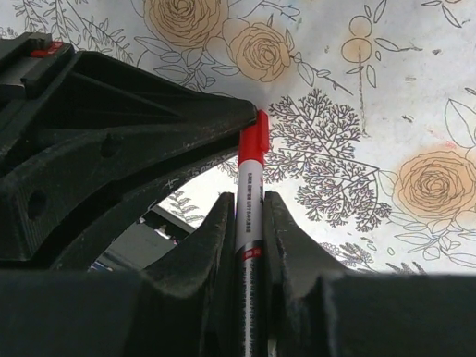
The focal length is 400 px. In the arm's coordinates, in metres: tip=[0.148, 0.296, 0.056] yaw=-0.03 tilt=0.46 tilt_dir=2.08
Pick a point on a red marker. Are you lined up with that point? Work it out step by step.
Red marker: pixel (254, 138)
Where the gripper would land: (279, 135)
Error right in the image: about -0.006 m
Error up in the image: about 0.010 m
Image right, in the arm's axes = (cos(yaw), sin(yaw)) = (cos(-0.03), sin(-0.03)) = (1.000, -0.030)
Image up, in the arm's axes = (-sin(yaw), cos(yaw)) = (0.030, 1.000)
Move = error right * image right + error up * image up = -0.006 * (1.000, -0.030) + 0.010 * (0.030, 1.000) = (-0.006, 0.010) m
Target = tip + move = (0.148, 0.296) + (-0.006, 0.010) = (0.142, 0.306) m
Distance to move = sqrt((-0.006)^2 + 0.010^2) = 0.012 m
Lined up (within 0.02 m)? 0.012 < 0.02, so yes
